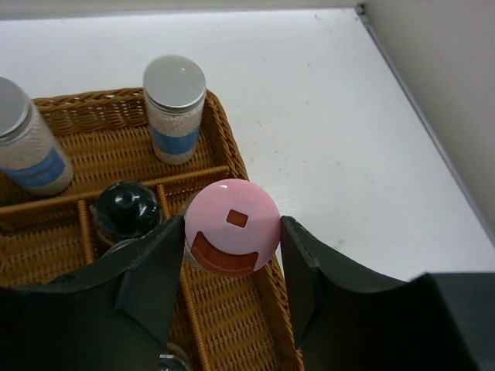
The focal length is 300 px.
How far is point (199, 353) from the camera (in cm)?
29.9
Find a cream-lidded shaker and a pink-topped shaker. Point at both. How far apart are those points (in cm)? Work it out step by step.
Cream-lidded shaker: at (174, 81), depth ~ 28.0 cm
Pink-topped shaker: at (233, 216), depth ~ 14.0 cm
Difference across the image ~ 12.8 cm
Depth difference = 28.0 - 14.0 = 14.0 cm
Total distance = sqrt(difference across the image**2 + depth difference**2) = sqrt(12.8**2 + 14.0**2) = 19.0 cm
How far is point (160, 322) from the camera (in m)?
0.07
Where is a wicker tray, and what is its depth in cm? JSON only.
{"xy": [230, 325], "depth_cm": 35.7}
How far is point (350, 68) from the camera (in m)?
0.59
